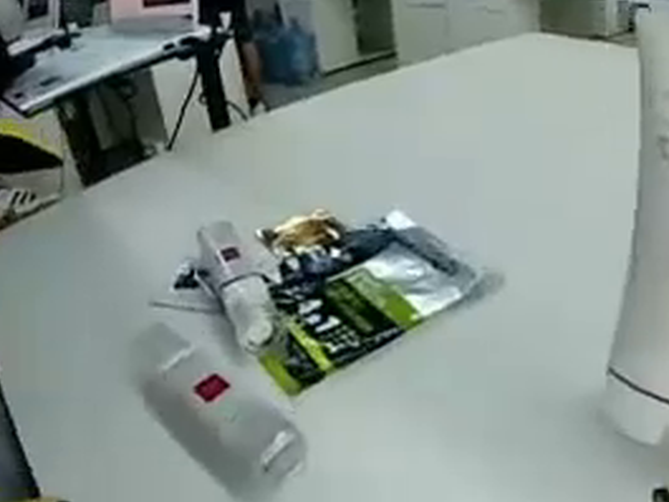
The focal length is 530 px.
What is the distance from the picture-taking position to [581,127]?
552 millimetres

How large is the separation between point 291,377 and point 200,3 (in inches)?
20.90

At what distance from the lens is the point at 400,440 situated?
0.785 feet

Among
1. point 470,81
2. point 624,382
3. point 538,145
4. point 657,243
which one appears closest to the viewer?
point 657,243

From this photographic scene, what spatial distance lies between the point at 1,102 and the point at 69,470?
1.801ft

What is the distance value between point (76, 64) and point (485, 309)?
0.620m

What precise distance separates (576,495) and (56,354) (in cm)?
32.6

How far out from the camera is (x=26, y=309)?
38.1 centimetres

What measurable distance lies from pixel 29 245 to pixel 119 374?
262mm

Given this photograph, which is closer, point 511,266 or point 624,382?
point 624,382

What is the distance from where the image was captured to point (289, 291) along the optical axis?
1.139 ft

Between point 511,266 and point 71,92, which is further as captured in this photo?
point 71,92

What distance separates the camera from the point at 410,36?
2.950 metres

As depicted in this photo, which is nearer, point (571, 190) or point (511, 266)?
point (511, 266)

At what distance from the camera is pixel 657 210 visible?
167 mm

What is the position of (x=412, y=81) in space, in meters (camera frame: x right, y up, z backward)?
(0.116, 0.257, -0.772)

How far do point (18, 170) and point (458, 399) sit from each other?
10.67 inches

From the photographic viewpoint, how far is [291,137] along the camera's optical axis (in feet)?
2.021

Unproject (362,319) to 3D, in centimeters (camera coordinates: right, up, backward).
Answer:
(1.6, -4.1, -31.5)

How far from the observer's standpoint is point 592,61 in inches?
32.72

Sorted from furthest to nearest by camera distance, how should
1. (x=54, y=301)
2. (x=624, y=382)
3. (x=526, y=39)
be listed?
(x=526, y=39) > (x=54, y=301) > (x=624, y=382)

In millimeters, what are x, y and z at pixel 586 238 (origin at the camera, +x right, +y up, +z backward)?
(186, 10, -361)

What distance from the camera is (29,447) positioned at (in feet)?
0.840
